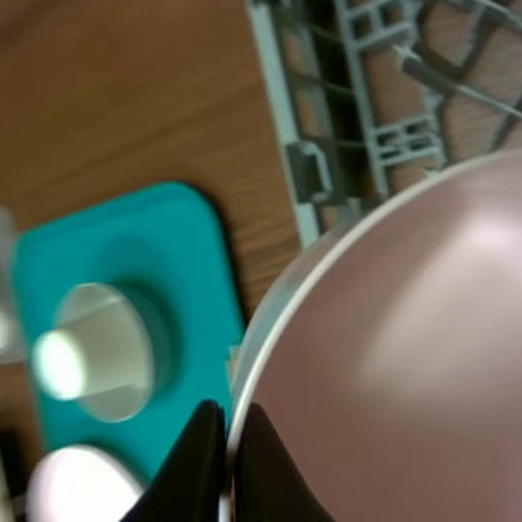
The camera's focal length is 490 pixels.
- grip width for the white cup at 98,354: 9 cm
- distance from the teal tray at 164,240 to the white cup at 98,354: 11 cm
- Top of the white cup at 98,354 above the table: 9 cm
